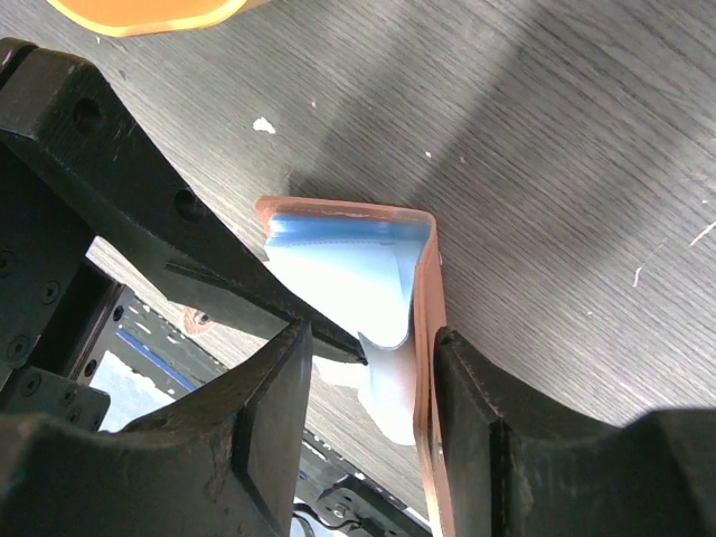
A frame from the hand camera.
Estimate the true distance between the spot at pixel <74, 212> and the spot at pixel <436, 107>. Answer: I'd say 105 mm.
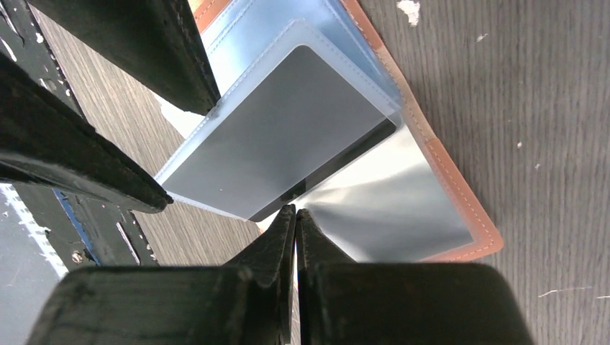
Estimate the true distance between the spot at pixel <406, 55> and the spot at pixel <355, 80>. Answer: I'd say 36 mm.
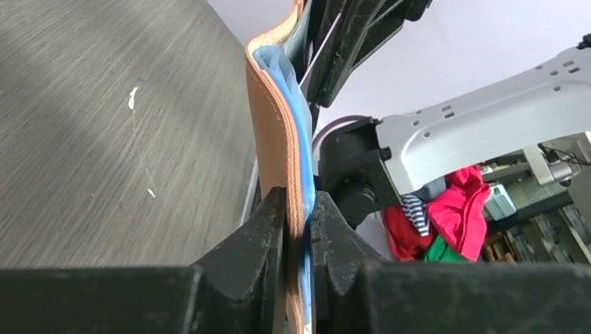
Estimate the true distance between the spot at pixel <371, 284> and the spot at pixel <220, 93>. Answer: I'd say 499 mm.
